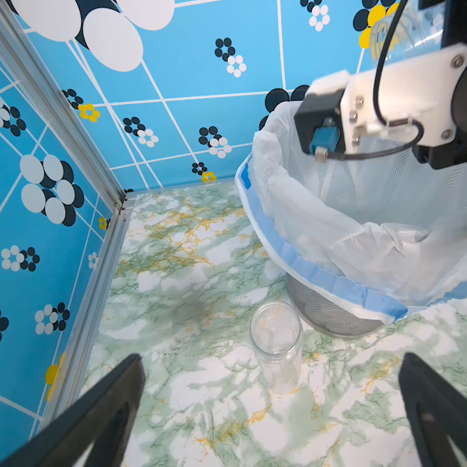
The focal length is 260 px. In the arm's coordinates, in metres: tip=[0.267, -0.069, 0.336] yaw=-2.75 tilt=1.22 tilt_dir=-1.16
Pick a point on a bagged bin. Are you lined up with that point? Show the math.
Bagged bin: pixel (389, 234)
Where the gripper would land if lowered vertically: (279, 445)
Offset right in the image ≈ 0.089 m
Offset up in the image ≈ 0.095 m
Image right, in the arm's axes = (cos(yaw), sin(yaw)) = (cos(-2.75), sin(-2.75)) = (-0.924, -0.382)
Image up, in the arm's axes = (-sin(yaw), cos(yaw)) = (0.382, -0.924)
Move = offset right * image right + offset up * image up = 0.089 * (-0.924, -0.382) + 0.095 * (0.382, -0.924) = (-0.046, -0.122) m
Goal = tip + move = (0.267, -0.069) + (-0.046, -0.122) = (0.221, -0.191) m
Distance to move = sqrt((-0.046)^2 + (-0.122)^2) = 0.130 m
Lined up (within 0.02 m)? 0.130 >= 0.02, so no
